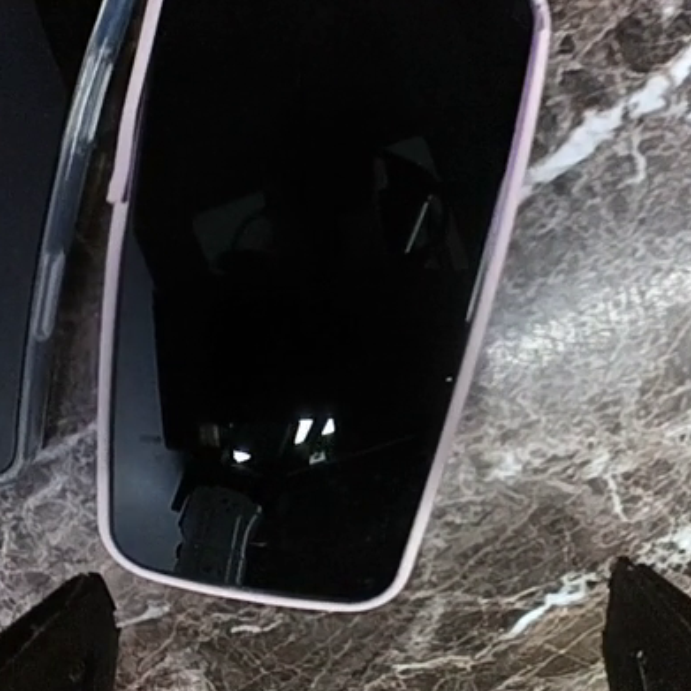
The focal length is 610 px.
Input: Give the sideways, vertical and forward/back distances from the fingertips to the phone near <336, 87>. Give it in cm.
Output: Left 0.5 centimetres, up 7.8 centimetres, forward 4.9 centimetres.
